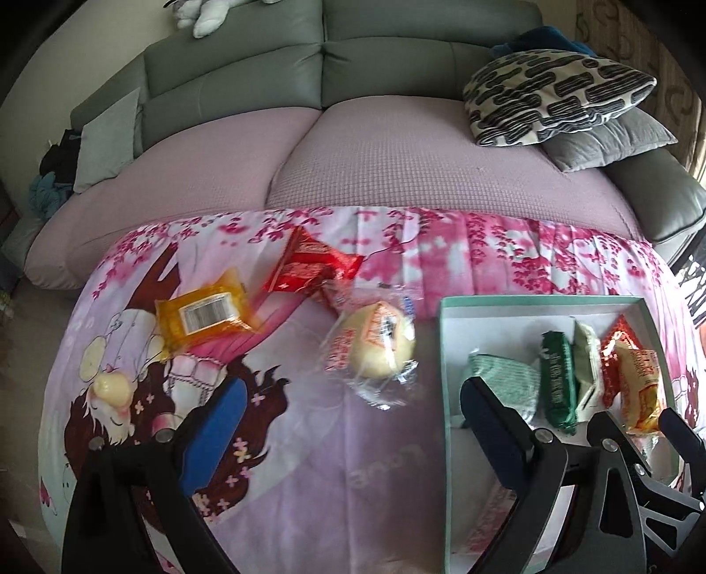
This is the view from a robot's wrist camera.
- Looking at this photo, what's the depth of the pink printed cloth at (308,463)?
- 7.0in.
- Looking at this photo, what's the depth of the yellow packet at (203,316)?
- 8.1in.
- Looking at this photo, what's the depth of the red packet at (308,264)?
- 8.7in.
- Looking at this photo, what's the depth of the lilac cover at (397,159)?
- 14.6in.
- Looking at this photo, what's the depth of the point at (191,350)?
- 9.2in.
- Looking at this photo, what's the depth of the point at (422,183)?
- 13.7in.
